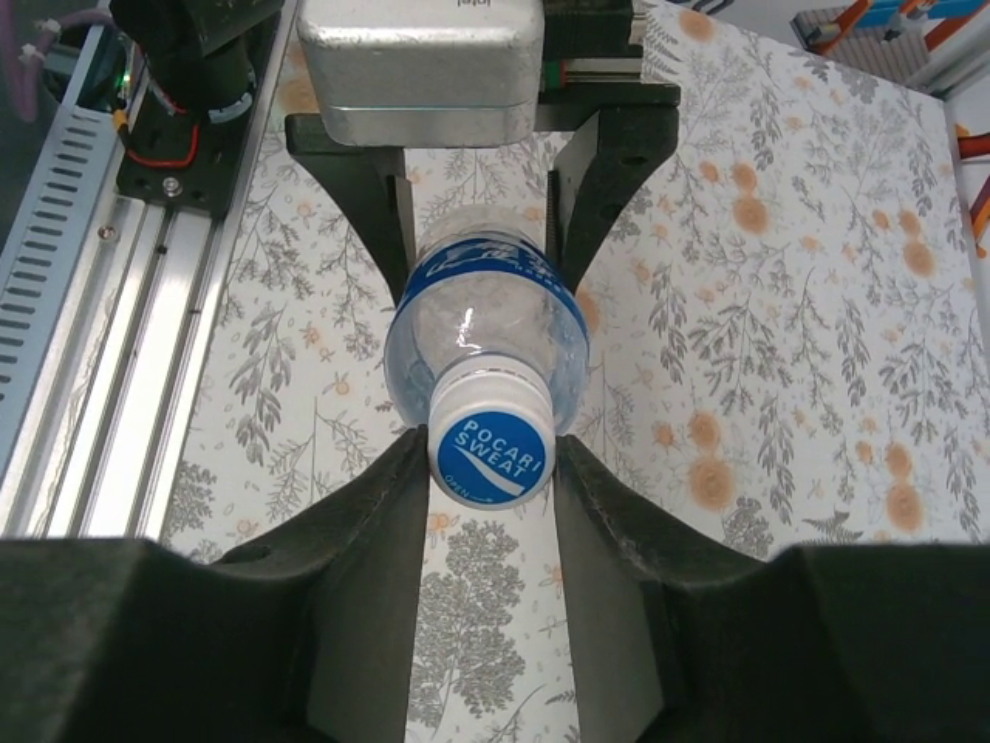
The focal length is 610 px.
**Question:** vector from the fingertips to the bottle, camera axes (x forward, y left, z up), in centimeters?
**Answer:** [1.0, 0.1, 2.6]

